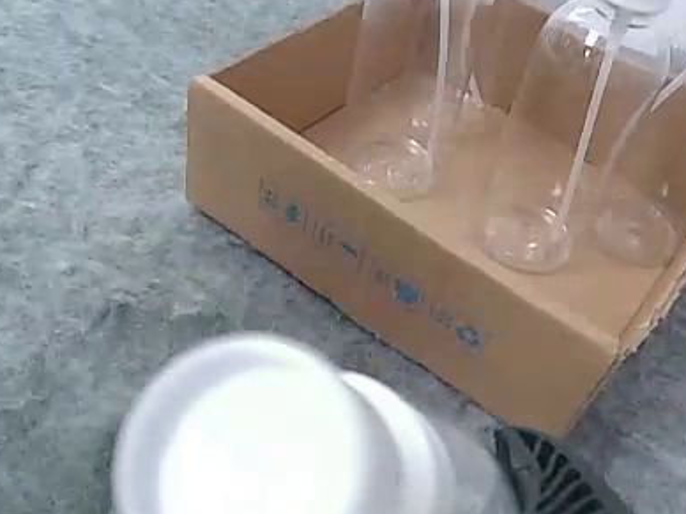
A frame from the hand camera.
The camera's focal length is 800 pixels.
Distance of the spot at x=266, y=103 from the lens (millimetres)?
302 millimetres
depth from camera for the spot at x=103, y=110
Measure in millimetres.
328 millimetres
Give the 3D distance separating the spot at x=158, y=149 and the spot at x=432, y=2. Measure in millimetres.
122 millimetres
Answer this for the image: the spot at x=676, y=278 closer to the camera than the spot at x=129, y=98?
yes
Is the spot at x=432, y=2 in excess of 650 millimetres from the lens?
no
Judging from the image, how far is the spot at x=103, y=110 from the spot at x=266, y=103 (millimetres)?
71 millimetres
